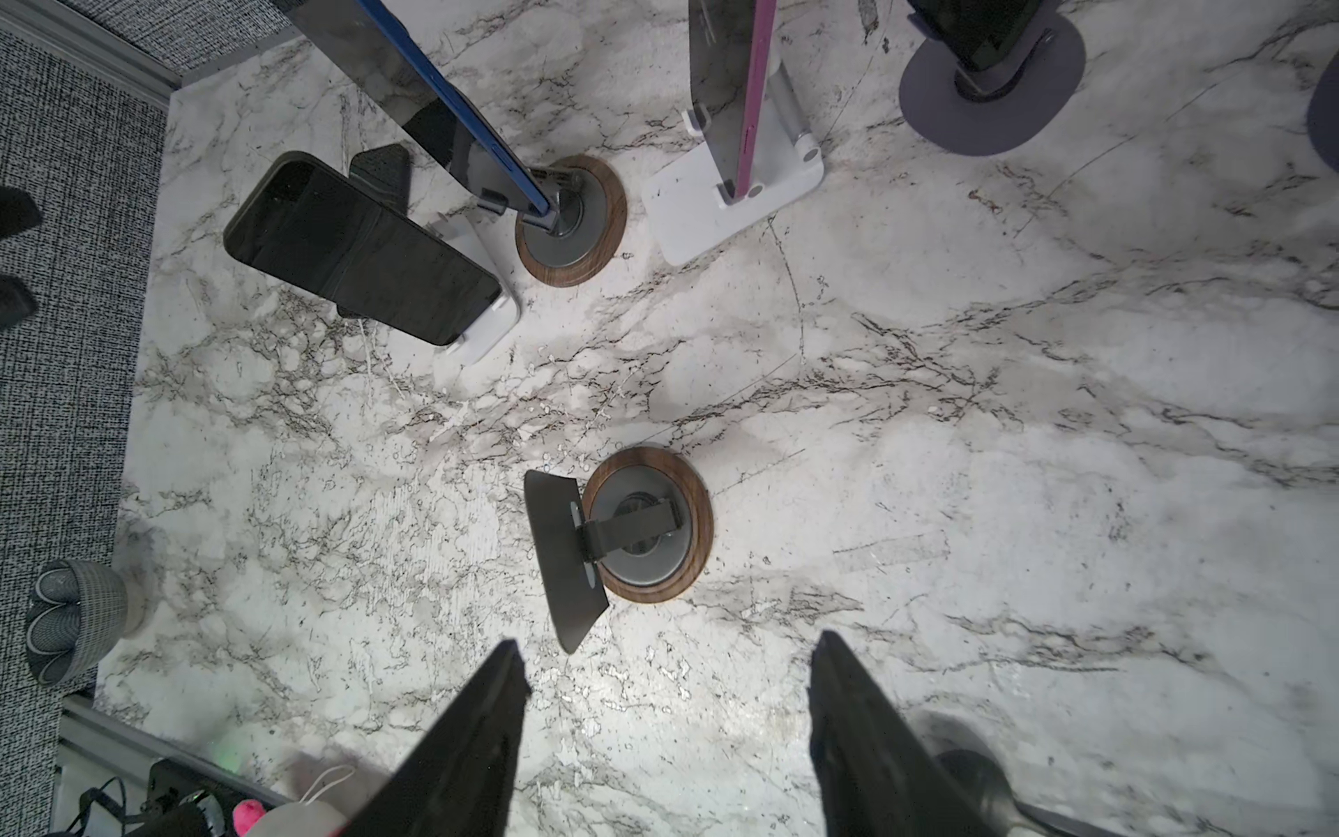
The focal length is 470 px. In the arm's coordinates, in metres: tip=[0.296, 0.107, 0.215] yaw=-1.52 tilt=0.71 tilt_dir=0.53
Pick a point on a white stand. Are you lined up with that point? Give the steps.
White stand: pixel (690, 213)
Spot straight below the gripper: (768, 539)
Gap right in the picture ≈ -0.041 m
Gap up in the picture ≈ 0.197 m
Picture right, in the arm's axes = (cos(yaw), sin(yaw)) = (cos(-1.52), sin(-1.52)) = (0.051, -0.999)
Picture up, in the arm's axes = (-sin(yaw), cos(yaw)) = (0.999, 0.051)
Move = gap right × picture right + gap up × picture up = -0.041 × (0.051, -0.999) + 0.197 × (0.999, 0.051) = (0.195, 0.051) m
New position = tip + move = (0.296, 0.107) + (0.195, 0.051) = (0.491, 0.158) m
Length of the move = √(0.195² + 0.051²) = 0.202 m
Lined up (within 0.02 m)? 0.202 ≥ 0.02, so no
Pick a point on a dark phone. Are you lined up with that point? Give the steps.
Dark phone: pixel (978, 27)
Spot straight below the gripper: (768, 539)
Gap right in the picture ≈ 0.109 m
Gap up in the picture ≈ 0.222 m
Picture right, in the arm's axes = (cos(yaw), sin(yaw)) = (cos(-1.52), sin(-1.52)) = (0.051, -0.999)
Picture up, in the arm's axes = (-sin(yaw), cos(yaw)) = (0.999, 0.051)
Move = gap right × picture right + gap up × picture up = 0.109 × (0.051, -0.999) + 0.222 × (0.999, 0.051) = (0.227, -0.098) m
New position = tip + move = (0.296, 0.107) + (0.227, -0.098) = (0.523, 0.009) m
Length of the move = √(0.227² + (-0.098)²) = 0.247 m
Lined up (within 0.02 m)? 0.247 ≥ 0.02, so no
